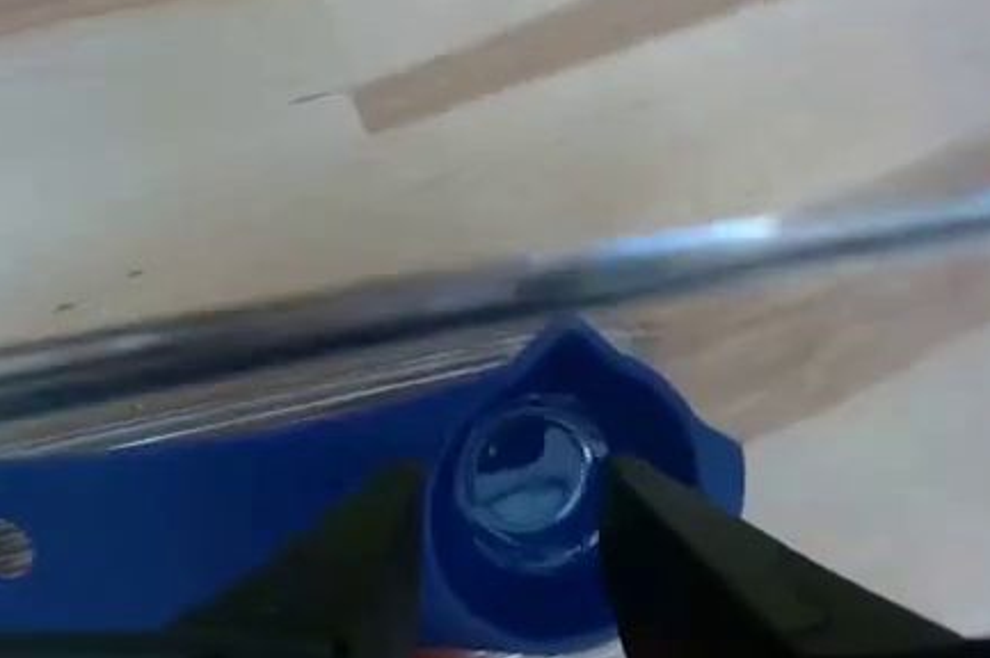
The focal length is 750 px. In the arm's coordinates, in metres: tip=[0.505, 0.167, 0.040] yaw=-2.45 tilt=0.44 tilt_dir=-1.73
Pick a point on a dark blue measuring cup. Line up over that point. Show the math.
Dark blue measuring cup: at (156, 519)
Going straight down, the gripper lands at: (468, 460)
Offset right in the image ≈ -0.049 m
Offset up in the image ≈ -0.007 m
Image right, in the arm's axes = (cos(yaw), sin(yaw)) = (cos(-2.45), sin(-2.45)) = (-0.770, -0.638)
Image up, in the arm's axes = (-sin(yaw), cos(yaw)) = (0.638, -0.770)
Move = offset right × image right + offset up × image up = -0.049 × (-0.770, -0.638) + (-0.007) × (0.638, -0.770) = (0.033, 0.037) m
New position = tip + move = (0.505, 0.167) + (0.033, 0.037) = (0.538, 0.204) m
Length of the move = √(0.033² + 0.037²) = 0.050 m
Lined up before moving (within 0.02 m)? 0.050 ≥ 0.02, so no
